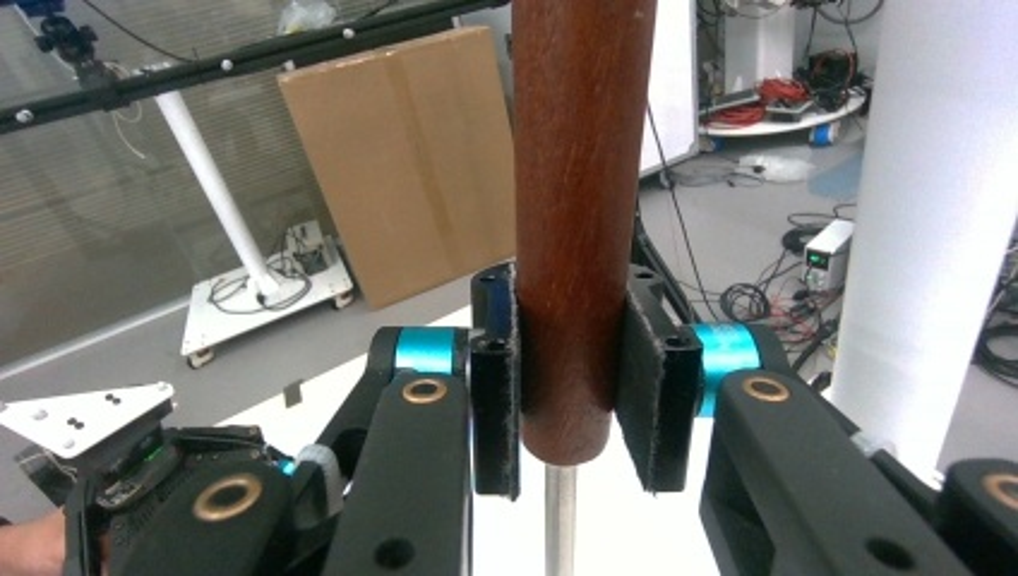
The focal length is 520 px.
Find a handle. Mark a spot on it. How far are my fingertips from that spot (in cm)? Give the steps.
Where the fingertips would meet: pixel (550, 317), depth: about 11.2 cm
Handle: pixel (582, 217), depth: about 8.2 cm
Ahead = object depth - fingertip depth = 8.2 - 11.2 = -3.0 cm
Right of the fingertips: about 0.3 cm
Down from the fingertips: about -1.8 cm
Distance = sqrt(ahead^2 + right^2 + down^2) = sqrt((-3.0)^2 + 0.3^2 + (-1.8)^2) = 3.5 cm
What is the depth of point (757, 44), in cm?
263.4
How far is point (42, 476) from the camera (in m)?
1.43
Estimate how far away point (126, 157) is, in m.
2.20
